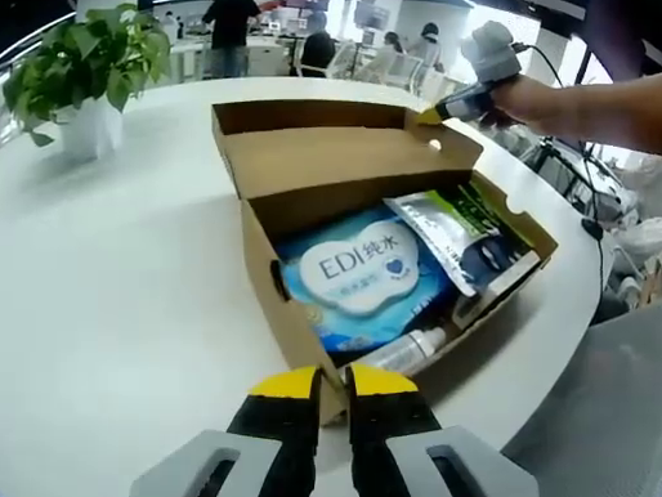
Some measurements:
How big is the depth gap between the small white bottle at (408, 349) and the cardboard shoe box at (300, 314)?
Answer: Roughly 60 millimeters
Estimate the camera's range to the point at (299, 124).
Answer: Roughly 309 millimeters
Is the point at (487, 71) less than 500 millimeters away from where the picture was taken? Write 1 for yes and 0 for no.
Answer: 1
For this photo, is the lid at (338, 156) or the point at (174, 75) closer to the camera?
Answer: The lid at (338, 156)
